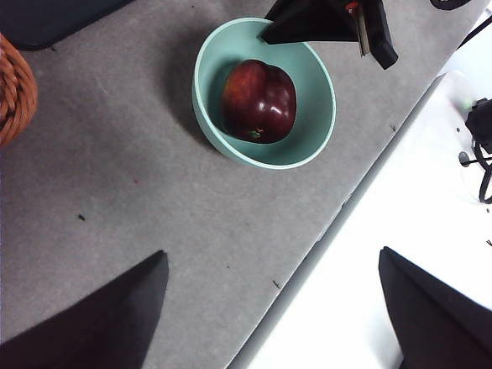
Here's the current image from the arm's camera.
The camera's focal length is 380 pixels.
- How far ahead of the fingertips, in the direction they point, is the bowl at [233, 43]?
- Around 21.9cm to go.
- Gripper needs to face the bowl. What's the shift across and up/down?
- You'd go 3.4cm to the left and 5.7cm up.
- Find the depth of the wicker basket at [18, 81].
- 20.6cm.
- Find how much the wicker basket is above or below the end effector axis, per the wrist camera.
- Moving 4.2cm up aligns it.
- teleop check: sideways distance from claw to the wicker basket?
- Looks like 14.0cm to the left.
